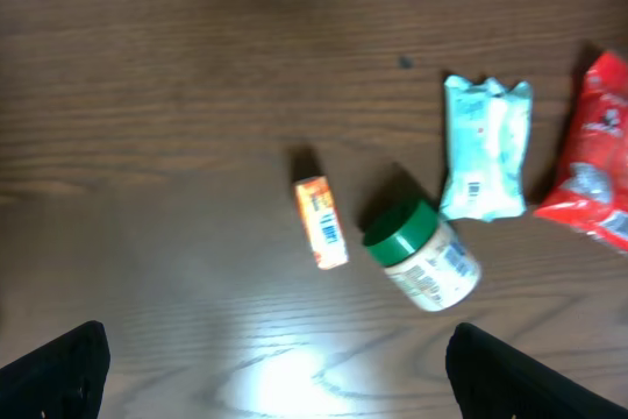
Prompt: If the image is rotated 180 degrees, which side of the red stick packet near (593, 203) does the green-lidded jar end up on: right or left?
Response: Right

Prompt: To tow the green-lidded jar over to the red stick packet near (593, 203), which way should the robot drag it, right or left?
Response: Right

